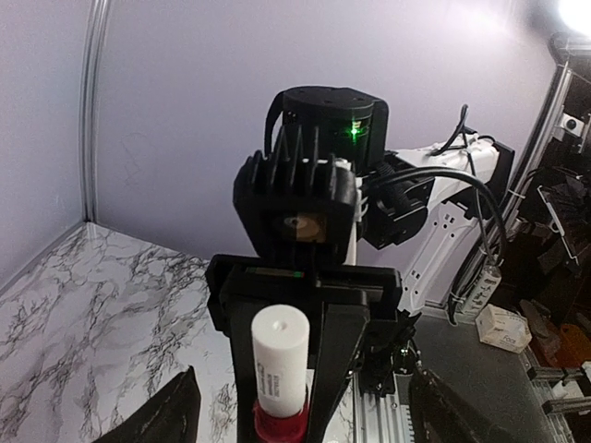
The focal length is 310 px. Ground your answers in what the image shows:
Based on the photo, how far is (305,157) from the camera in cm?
8.8

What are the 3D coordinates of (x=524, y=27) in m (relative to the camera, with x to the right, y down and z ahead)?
(0.466, -0.418, 0.440)

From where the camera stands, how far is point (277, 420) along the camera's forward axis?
0.302 ft

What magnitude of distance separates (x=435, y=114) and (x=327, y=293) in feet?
1.814

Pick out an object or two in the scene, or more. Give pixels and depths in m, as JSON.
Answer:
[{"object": "polish bottle", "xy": [280, 426], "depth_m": 0.093}]

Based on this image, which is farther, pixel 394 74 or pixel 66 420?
pixel 394 74

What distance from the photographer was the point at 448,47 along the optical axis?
0.495 meters

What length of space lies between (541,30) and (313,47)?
0.504 m

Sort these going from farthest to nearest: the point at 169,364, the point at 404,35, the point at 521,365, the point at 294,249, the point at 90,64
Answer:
the point at 521,365
the point at 90,64
the point at 404,35
the point at 169,364
the point at 294,249

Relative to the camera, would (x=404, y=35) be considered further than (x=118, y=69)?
No

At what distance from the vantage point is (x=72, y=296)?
48.6cm

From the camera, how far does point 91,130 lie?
2.050 feet

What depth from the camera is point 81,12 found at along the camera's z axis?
0.450 metres

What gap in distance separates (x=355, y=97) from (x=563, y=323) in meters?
1.787

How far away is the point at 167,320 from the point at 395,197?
473mm

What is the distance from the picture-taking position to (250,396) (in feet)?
0.375

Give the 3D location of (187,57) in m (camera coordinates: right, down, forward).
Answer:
(-0.234, -0.352, 0.551)

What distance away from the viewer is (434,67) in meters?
0.519
